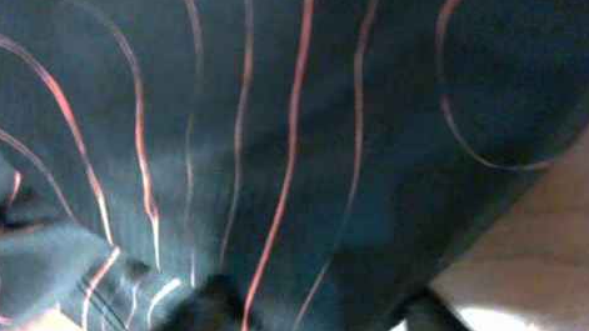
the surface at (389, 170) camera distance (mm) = 83
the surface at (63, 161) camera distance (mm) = 114
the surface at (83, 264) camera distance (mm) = 123
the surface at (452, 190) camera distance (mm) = 80
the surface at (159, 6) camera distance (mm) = 89
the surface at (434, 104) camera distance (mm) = 76
